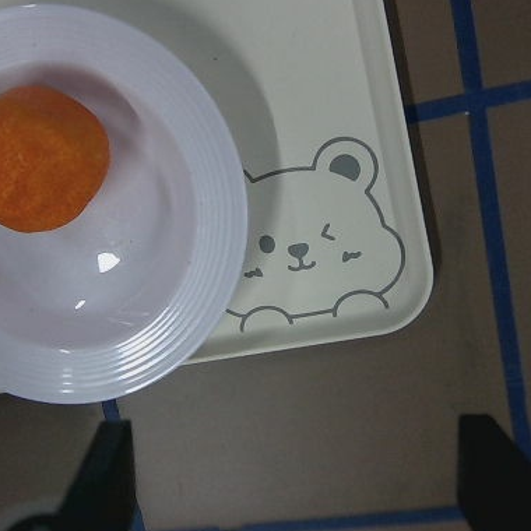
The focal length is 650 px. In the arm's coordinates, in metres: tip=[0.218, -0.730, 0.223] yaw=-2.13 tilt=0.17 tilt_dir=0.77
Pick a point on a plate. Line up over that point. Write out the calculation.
Plate: pixel (76, 313)
Where the gripper would land: (328, 278)
Offset right in the image ≈ -0.155 m
Offset up in the image ≈ -0.023 m
Image right, in the arm's axes = (cos(yaw), sin(yaw)) = (cos(-2.13), sin(-2.13)) = (-0.531, -0.848)
Image up, in the arm's axes = (-sin(yaw), cos(yaw)) = (0.848, -0.531)
Move = offset right * image right + offset up * image up = -0.155 * (-0.531, -0.848) + (-0.023) * (0.848, -0.531) = (0.063, 0.144) m
New position = tip + move = (0.218, -0.730) + (0.063, 0.144) = (0.281, -0.586) m
Distance to move = sqrt(0.063^2 + 0.144^2) = 0.157 m
Lined up to begin with (within 0.02 m)? 0.157 >= 0.02, so no
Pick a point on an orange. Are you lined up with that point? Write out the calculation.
Orange: pixel (35, 155)
Where the gripper would land: (328, 278)
Offset right in the image ≈ -0.132 m
Offset up in the image ≈ 0.073 m
Image right, in the arm's axes = (cos(yaw), sin(yaw)) = (cos(-2.13), sin(-2.13)) = (-0.531, -0.848)
Image up, in the arm's axes = (-sin(yaw), cos(yaw)) = (0.848, -0.531)
Move = offset right * image right + offset up * image up = -0.132 * (-0.531, -0.848) + 0.073 * (0.848, -0.531) = (0.132, 0.073) m
New position = tip + move = (0.218, -0.730) + (0.132, 0.073) = (0.350, -0.657) m
Distance to move = sqrt(0.132^2 + 0.073^2) = 0.151 m
Lined up (within 0.02 m)? 0.151 >= 0.02, so no
